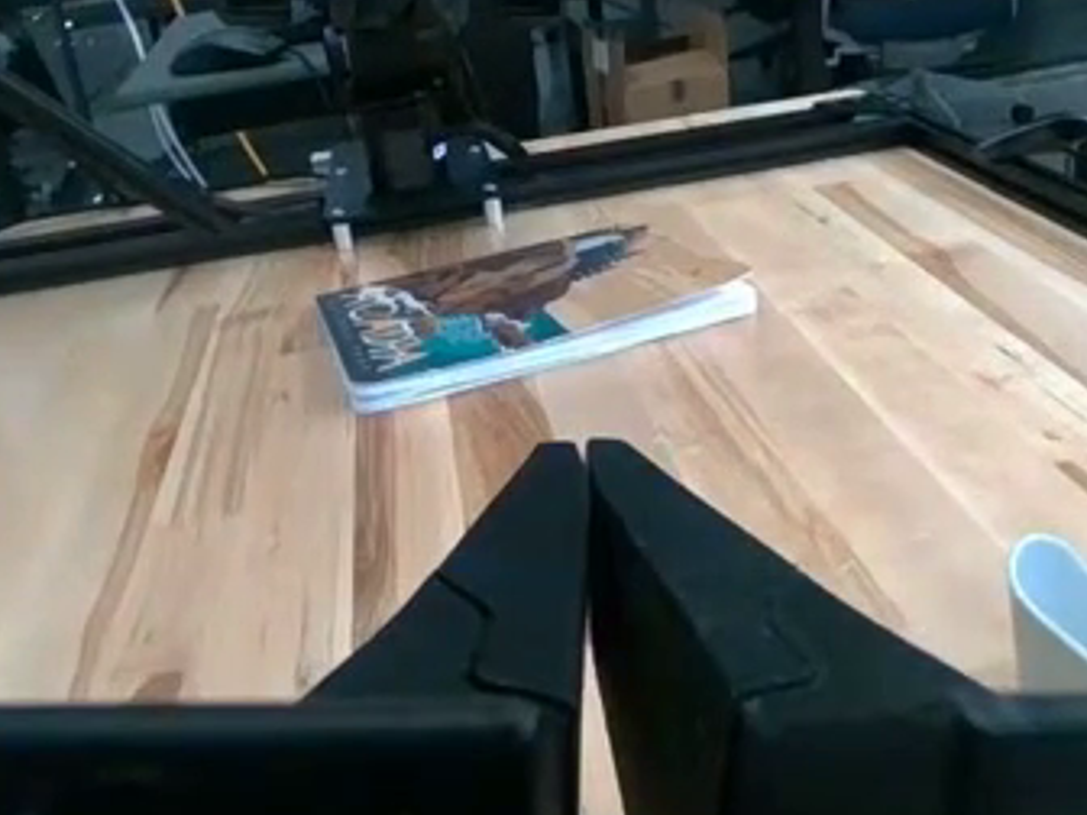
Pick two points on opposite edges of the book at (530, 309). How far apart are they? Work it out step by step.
Physical size ≈ 22.7 cm
Edges: (337, 356), (733, 262)
Size in the image = √((733 - 337)² + (356 - 262)²) = 407 px
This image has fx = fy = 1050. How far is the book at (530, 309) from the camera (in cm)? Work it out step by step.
Depth = focal length × physical size / size in the image = 1050 × 22.7 / 407 = 58.6 cm
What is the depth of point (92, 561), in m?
0.415
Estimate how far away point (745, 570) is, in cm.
7.4
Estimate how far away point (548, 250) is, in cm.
64.4
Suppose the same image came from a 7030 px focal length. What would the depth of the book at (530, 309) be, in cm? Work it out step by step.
Depth = focal length × physical size / size in the image = 7030 × 22.7 / 407 = 392.1 cm
